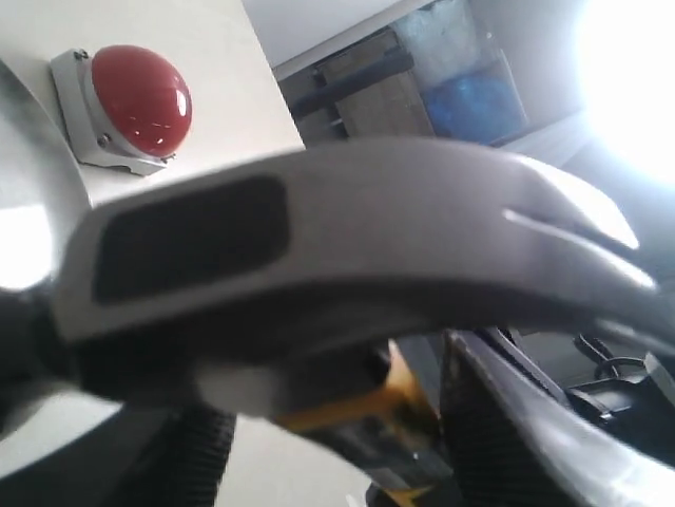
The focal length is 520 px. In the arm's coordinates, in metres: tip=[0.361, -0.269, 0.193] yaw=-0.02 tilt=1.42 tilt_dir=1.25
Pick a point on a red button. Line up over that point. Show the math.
Red button: at (142, 98)
Going straight down, the gripper lands: left of the picture
Error right in the picture ≈ -0.004 m
Error up in the picture ≈ 0.277 m
Picture right, in the arm's axes = (cos(yaw), sin(yaw)) = (cos(-0.02), sin(-0.02)) = (1.000, -0.020)
Picture up, in the arm's axes = (-sin(yaw), cos(yaw)) = (0.020, 1.000)
Move = error right × picture right + error up × picture up = -0.004 × (1.000, -0.020) + 0.277 × (0.020, 1.000) = (0.002, 0.277) m
New position = tip + move = (0.361, -0.269) + (0.002, 0.277) = (0.363, 0.008) m
Distance to move = √(0.002² + 0.277²) = 0.277 m
Lined up before moving (within 0.02 m)? 0.277 ≥ 0.02, so no
